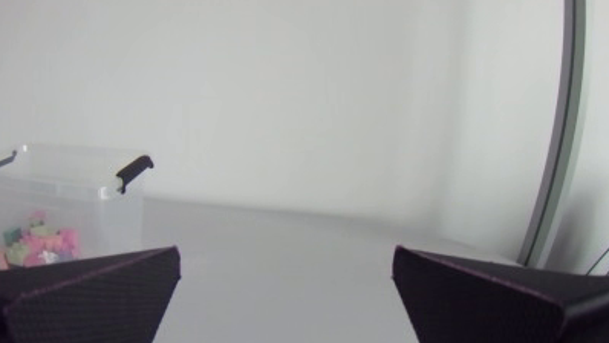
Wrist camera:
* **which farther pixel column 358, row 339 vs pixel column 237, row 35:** pixel column 237, row 35
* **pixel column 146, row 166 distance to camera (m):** 0.457
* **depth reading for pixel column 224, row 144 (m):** 0.778
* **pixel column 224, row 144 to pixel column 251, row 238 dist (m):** 0.236
